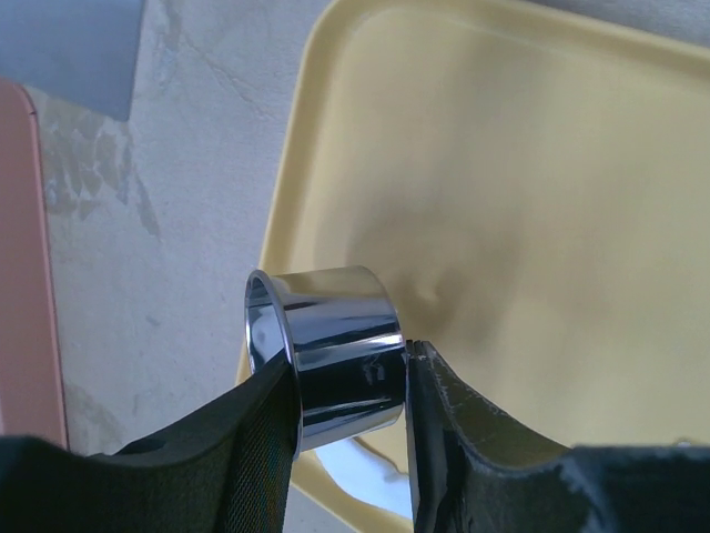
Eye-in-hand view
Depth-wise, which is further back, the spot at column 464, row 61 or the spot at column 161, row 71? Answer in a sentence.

I think the spot at column 161, row 71.

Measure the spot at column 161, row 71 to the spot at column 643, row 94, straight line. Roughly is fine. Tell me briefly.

roughly 21 cm

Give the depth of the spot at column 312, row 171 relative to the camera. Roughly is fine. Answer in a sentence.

It's about 20 cm away.

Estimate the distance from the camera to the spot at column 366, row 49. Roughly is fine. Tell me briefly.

Approximately 17 cm.

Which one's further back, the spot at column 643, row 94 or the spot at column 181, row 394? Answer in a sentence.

The spot at column 181, row 394 is deeper.

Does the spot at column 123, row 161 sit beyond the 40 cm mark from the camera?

no

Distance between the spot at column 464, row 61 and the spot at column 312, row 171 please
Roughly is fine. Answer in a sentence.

I get 7 cm.

